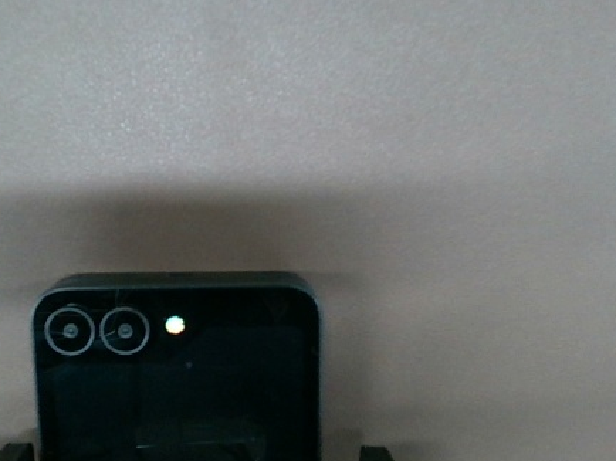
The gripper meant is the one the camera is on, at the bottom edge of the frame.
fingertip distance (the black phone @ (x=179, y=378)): 5 centimetres
